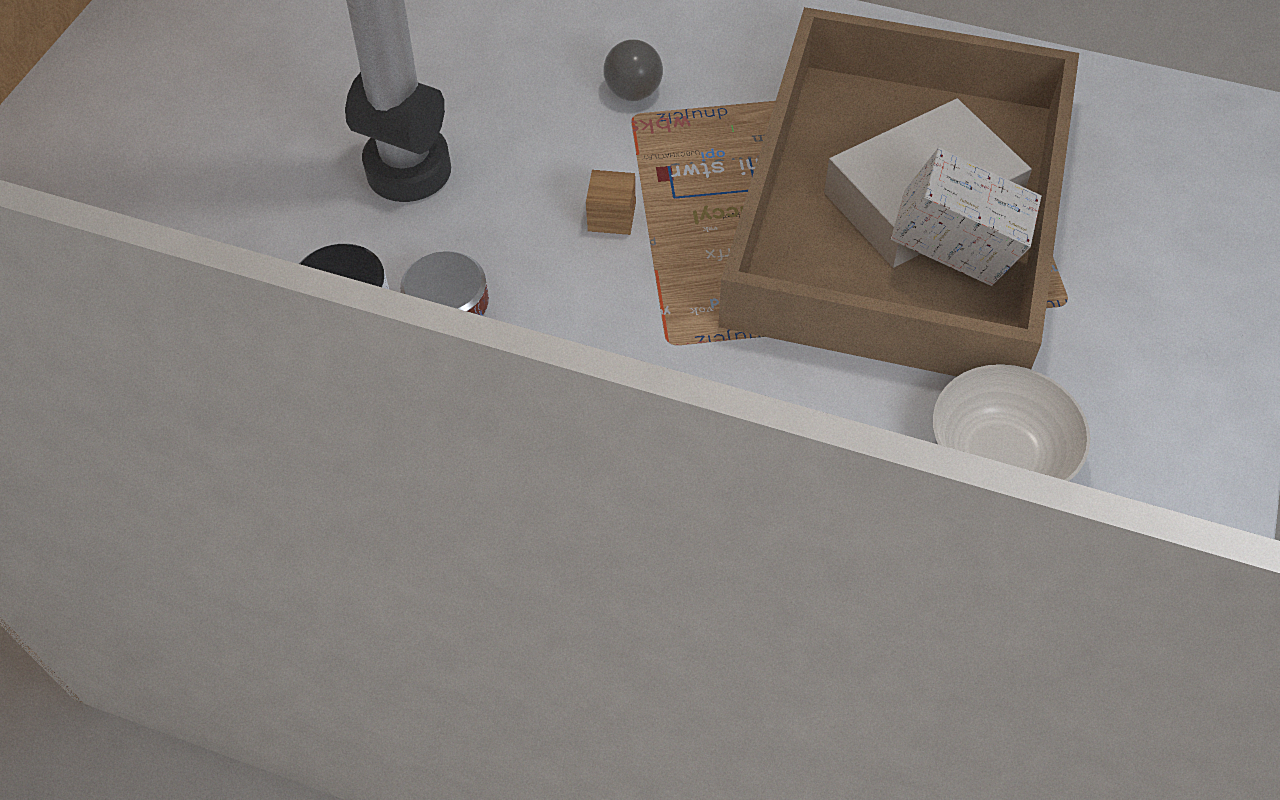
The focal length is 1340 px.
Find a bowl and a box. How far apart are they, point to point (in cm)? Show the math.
Bowl: at (1013, 420), depth ≈ 125.6 cm
Box: at (966, 217), depth ≈ 125.2 cm
Difference in the image plane ≈ 19.6 cm
Depth difference = 125.6 - 125.2 = 0.4 cm
Total distance = sqrt(difference in the image plane^2 + depth difference^2) = sqrt(19.6^2 + 0.4^2) = 19.6 cm
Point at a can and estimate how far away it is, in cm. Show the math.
Position in the image: (448, 281)
Edges: (409, 266), (487, 288)
Apparent size = sqrt((487 - 409)^2 + (288 - 266)^2) = 81 px
Actual size ≈ 8.4 cm
Depth = focal length * actual size / apparent size = 1340 * 8.4 / 81 = 139.0 cm
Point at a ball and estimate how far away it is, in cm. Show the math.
Position in the image: (633, 70)
Edges: (633, 39), (633, 100)
Apparent size = 100 - 39 = 61 px
Actual size ≈ 6.5 cm
Depth = focal length * actual size / apparent size = 1340 * 6.5 / 61 = 142.8 cm
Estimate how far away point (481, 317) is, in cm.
81.8
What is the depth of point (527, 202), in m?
1.425
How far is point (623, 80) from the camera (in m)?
1.461
